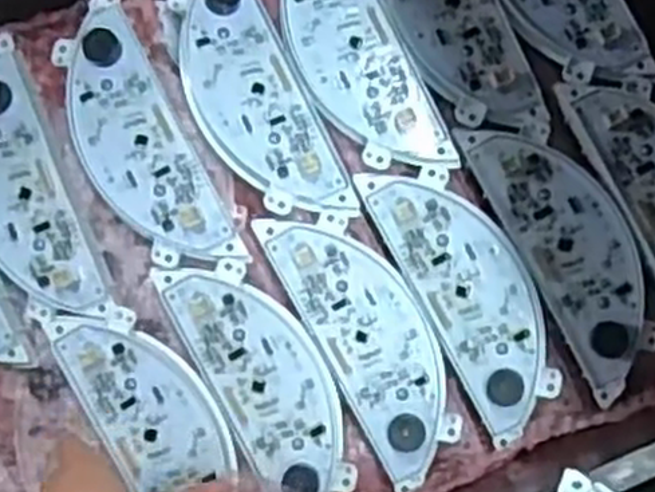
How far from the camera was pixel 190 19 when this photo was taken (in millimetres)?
616

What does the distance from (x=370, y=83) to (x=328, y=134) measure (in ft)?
0.131

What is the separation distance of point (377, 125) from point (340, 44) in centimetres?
5.4

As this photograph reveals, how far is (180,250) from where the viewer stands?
1.994 ft

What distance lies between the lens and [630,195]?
1.924 ft

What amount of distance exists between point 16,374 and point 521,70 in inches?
14.22

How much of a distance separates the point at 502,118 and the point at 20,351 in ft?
1.062

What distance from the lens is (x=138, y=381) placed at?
0.603m

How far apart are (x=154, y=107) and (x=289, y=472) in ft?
0.767

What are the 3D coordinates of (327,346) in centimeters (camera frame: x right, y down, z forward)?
(0.0, 6.0, 59.5)

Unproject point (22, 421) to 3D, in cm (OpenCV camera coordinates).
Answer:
(-18.7, 10.8, 62.7)

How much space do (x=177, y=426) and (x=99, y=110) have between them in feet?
0.647

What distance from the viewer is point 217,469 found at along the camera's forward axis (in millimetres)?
590

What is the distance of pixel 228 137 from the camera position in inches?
23.93

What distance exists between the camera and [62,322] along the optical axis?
2.012 feet

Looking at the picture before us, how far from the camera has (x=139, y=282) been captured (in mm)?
636

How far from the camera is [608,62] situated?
59.7 cm

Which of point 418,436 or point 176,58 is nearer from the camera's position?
point 418,436

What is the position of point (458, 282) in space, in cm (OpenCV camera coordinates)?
(7.8, 2.2, 59.5)
